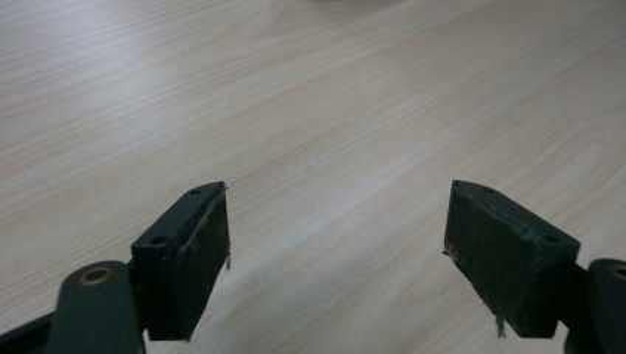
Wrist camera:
the point at (93, 112) distance from lens = 166 mm
the point at (186, 306)/the point at (448, 227) farther from lens = The point at (448, 227)
the point at (180, 40) camera depth = 205 mm
the point at (36, 195) distance from lens = 138 mm
the point at (56, 65) distance to camera = 185 mm
depth of the point at (473, 278) = 86 mm
distance from the point at (93, 112) to the point at (448, 227) = 177 mm
